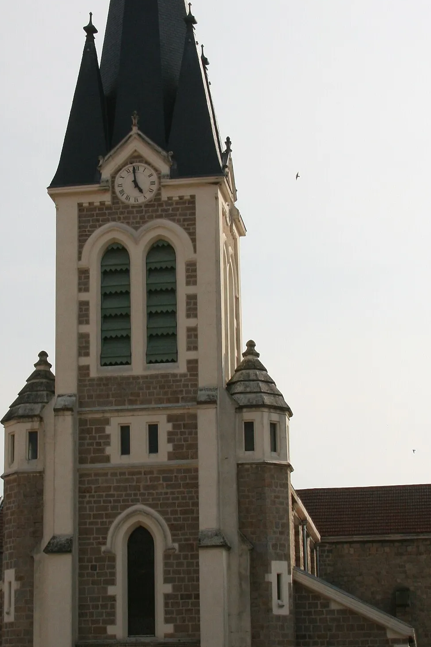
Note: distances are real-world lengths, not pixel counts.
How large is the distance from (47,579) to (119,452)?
3506mm

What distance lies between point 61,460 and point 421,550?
13.0 metres

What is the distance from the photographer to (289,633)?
29601 millimetres

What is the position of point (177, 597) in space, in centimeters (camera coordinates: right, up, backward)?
(-90, -646, -3005)

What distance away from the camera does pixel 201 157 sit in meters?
33.1

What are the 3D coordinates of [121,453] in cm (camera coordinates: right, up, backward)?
(-231, -317, -3124)

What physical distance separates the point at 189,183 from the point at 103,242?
2695mm

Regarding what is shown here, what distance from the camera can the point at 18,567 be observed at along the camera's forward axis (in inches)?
1206

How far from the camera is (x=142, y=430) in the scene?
31.3 metres

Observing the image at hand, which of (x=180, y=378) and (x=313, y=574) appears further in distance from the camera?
(x=313, y=574)

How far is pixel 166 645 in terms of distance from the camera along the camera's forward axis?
97.7 ft

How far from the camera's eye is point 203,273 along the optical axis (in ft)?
106

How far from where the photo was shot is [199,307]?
32.0 m

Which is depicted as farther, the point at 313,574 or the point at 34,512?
the point at 313,574

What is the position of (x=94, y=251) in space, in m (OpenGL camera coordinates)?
(-3.11, 1.85, -32.92)

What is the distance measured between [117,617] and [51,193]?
1109 cm

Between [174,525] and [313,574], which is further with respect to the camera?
[313,574]

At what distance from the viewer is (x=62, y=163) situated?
111 ft

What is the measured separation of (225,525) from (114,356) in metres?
5.17

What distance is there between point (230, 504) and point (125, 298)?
19.6 ft

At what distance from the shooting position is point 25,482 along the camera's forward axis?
31.3m
